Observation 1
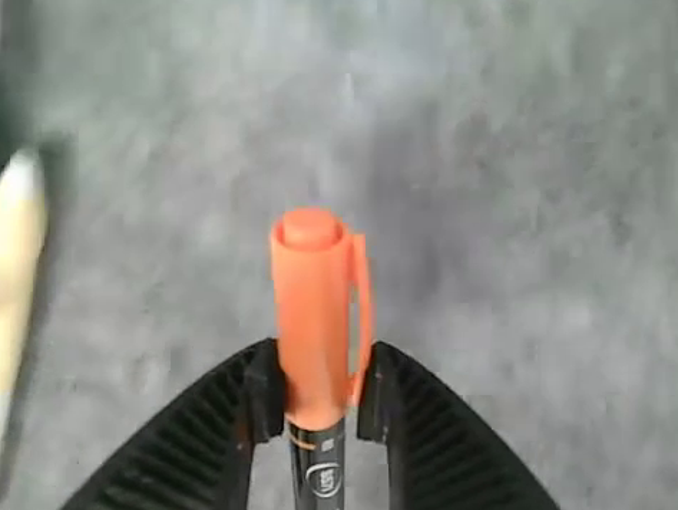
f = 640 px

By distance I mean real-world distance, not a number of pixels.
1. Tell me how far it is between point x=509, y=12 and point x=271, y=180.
~5.3 centimetres
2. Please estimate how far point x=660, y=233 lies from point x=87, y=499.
~11.0 centimetres
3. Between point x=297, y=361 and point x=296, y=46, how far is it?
~5.5 centimetres
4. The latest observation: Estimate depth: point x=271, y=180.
~12.7 centimetres
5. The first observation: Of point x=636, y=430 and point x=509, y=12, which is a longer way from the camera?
point x=636, y=430
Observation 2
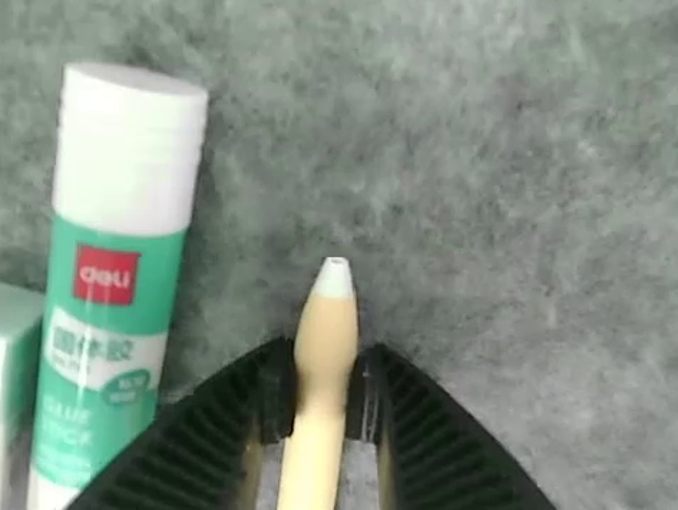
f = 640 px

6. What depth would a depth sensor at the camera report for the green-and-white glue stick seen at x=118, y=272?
~9.8 centimetres
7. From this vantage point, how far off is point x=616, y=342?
~11.6 centimetres
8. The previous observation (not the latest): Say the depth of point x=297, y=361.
~11.7 centimetres
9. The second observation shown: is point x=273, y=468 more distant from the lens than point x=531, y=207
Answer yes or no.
yes
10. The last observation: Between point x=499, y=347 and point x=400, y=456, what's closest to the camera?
point x=400, y=456
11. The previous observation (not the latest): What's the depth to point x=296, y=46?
~11.3 centimetres
